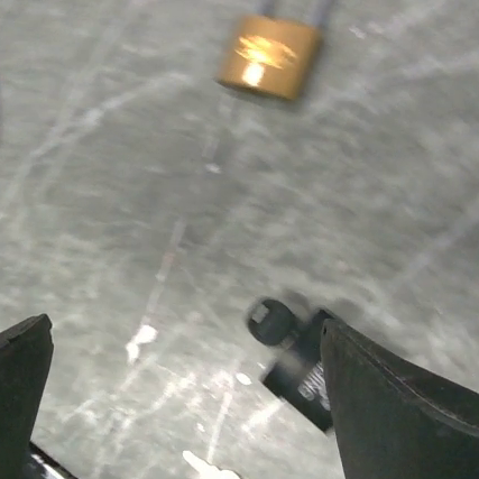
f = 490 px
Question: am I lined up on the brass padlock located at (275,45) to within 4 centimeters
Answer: no

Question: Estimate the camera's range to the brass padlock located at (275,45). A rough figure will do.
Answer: Around 30 centimeters.

